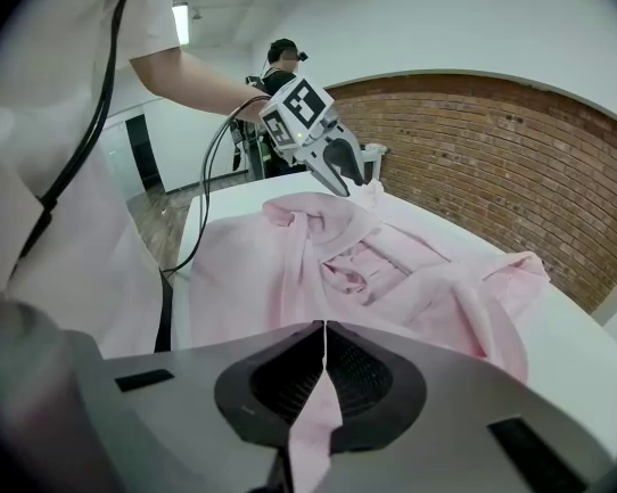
Next: pixel (467, 238) or pixel (421, 312), which is closer to the camera?
Pixel (421, 312)

Tell me how far into the scene pixel (373, 359) sits, measured from the camera.
6.8 centimeters

distance camera pixel (254, 191)
60.6 centimeters

the depth at pixel (317, 286)?
22.4 centimeters

Depth to pixel (223, 294), please.
23.9 centimeters

depth from camera for pixel (314, 399)
12.9 centimeters

What is the direct line distance between pixel (314, 399) and pixel (254, 191)?
62.0 centimeters

Find the real distance, not the image one, between pixel (223, 294) and pixel (421, 312).
27.2 centimeters

